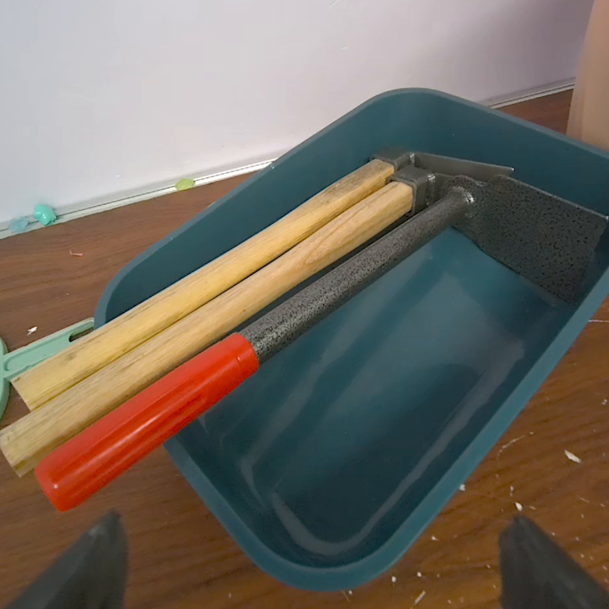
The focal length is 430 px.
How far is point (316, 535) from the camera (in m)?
0.253
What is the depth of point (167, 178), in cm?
51.2
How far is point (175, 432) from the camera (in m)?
0.218
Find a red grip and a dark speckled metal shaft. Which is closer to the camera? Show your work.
Red grip: pixel (89, 461), depth: about 19.4 cm
Dark speckled metal shaft: pixel (270, 334), depth: about 24.7 cm
Comparison: 19.4 < 24.7
Closer: red grip
